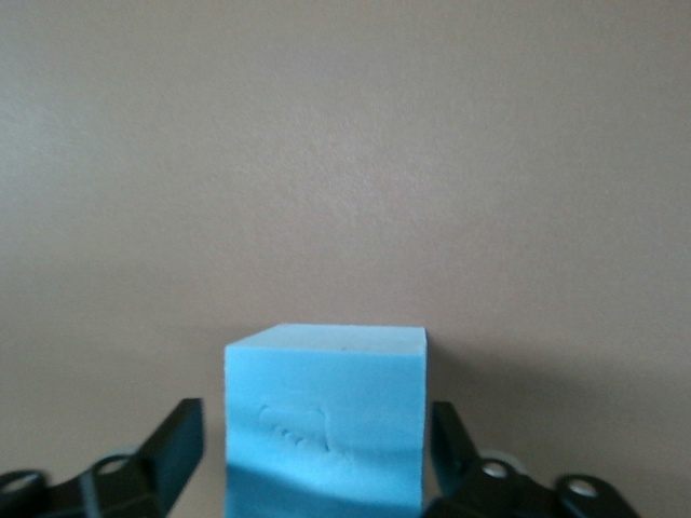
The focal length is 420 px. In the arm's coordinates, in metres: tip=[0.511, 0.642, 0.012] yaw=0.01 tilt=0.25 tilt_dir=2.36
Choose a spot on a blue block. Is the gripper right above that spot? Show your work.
Blue block: at (324, 414)
Going straight down, the gripper lands at: (320, 412)
Offset right in the picture ≈ 0.011 m
Offset up in the picture ≈ 0.012 m
Picture right, in the arm's axes = (cos(yaw), sin(yaw)) = (cos(0.01), sin(0.01)) = (1.000, 0.010)
Picture up, in the arm's axes = (-sin(yaw), cos(yaw)) = (-0.010, 1.000)
Move = offset right · picture right + offset up · picture up = 0.011 · (1.000, 0.010) + 0.012 · (-0.010, 1.000) = (0.011, 0.012) m
Goal = tip + move = (0.511, 0.642) + (0.011, 0.012) = (0.522, 0.654) m
Distance to move = √(0.011² + 0.012²) = 0.016 m
Lined up (within 0.02 m)? 0.016 < 0.02, so yes
